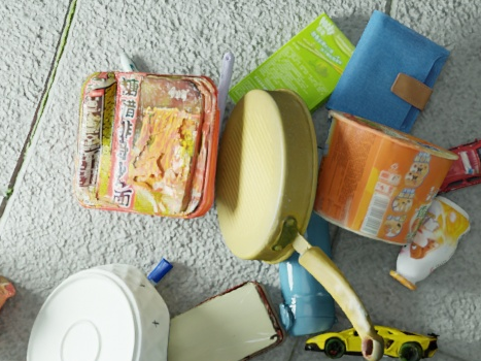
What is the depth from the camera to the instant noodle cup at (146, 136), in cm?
110.9
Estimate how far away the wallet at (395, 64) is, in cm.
111.9
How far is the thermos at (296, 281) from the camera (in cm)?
110.6
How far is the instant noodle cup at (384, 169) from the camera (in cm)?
104.5
